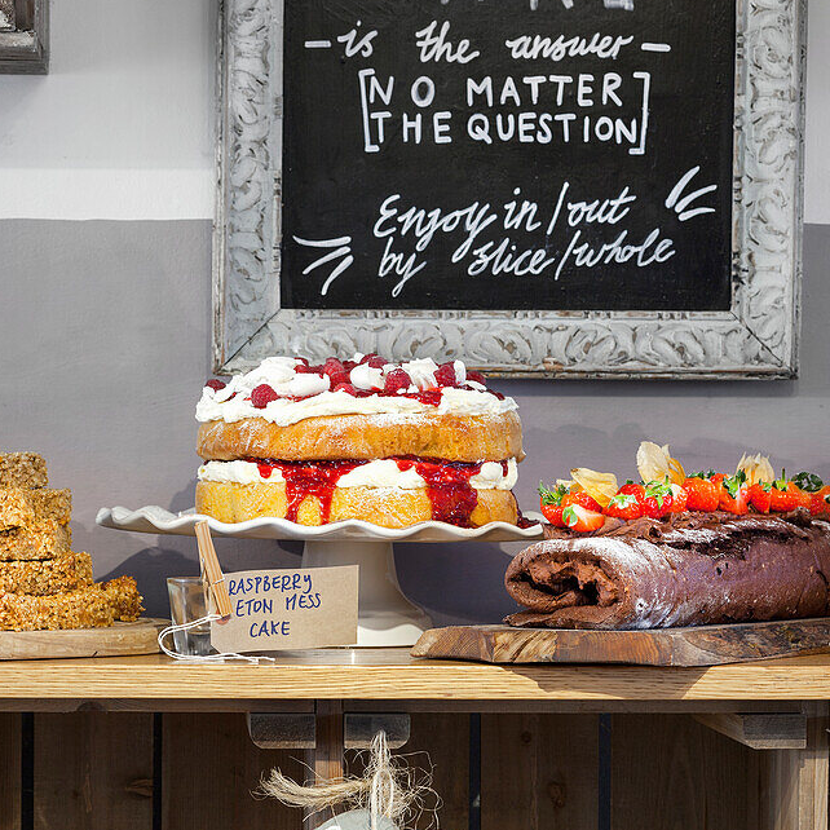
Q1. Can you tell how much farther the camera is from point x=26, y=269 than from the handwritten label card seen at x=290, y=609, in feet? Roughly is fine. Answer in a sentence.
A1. The difference in camera distance, point x=26, y=269 minus the handwritten label card seen at x=290, y=609, is 1 ft.

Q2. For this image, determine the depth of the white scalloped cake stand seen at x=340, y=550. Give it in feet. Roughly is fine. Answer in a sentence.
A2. The z-distance from the camera to the white scalloped cake stand seen at x=340, y=550 is 5 ft.

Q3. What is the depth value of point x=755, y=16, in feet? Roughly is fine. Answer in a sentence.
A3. The camera sees point x=755, y=16 at a depth of 5 ft.

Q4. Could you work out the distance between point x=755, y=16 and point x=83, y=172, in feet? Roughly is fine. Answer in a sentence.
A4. The distance of point x=755, y=16 from point x=83, y=172 is about 2 ft.

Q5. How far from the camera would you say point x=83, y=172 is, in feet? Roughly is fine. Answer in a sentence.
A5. The estimated depth of point x=83, y=172 from the camera is 5 ft.

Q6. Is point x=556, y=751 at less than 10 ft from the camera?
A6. Yes

